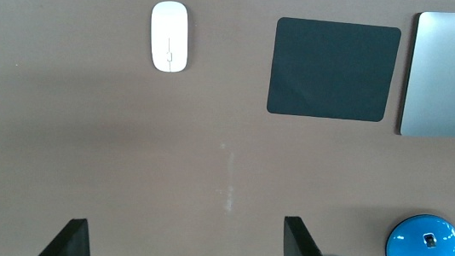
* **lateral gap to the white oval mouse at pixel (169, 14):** left by 2.1 in
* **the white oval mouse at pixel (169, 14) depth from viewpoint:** 20.6 in
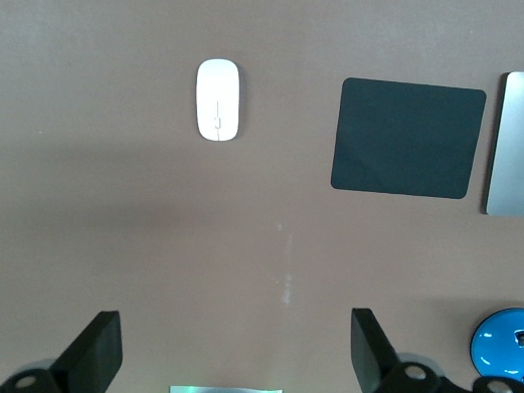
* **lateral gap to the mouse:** left by 2.0 in
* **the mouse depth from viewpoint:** 21.0 in
